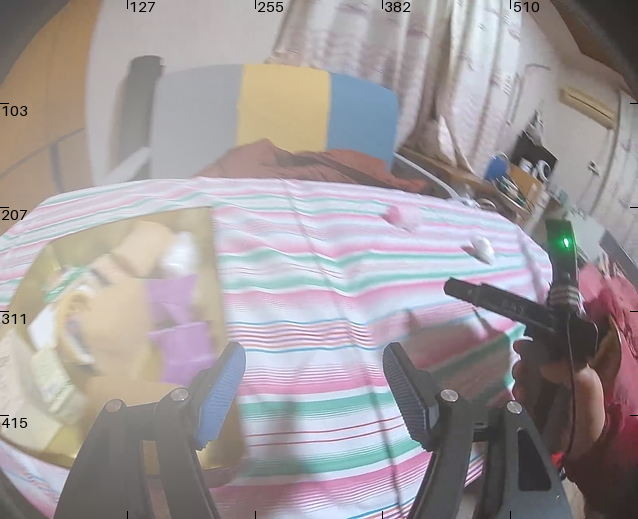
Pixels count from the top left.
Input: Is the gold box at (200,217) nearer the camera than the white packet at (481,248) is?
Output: Yes
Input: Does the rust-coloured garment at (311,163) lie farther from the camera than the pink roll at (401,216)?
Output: Yes
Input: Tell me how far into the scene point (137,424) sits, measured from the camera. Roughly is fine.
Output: 2 inches
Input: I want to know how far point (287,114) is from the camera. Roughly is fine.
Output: 32 inches
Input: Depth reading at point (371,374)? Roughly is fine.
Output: 7 inches
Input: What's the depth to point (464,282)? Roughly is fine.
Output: 7 inches
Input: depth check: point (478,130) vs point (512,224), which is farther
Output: Point (478,130)
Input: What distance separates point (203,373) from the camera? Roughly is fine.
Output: 3 inches
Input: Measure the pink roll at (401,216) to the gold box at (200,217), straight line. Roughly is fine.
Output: 12 inches
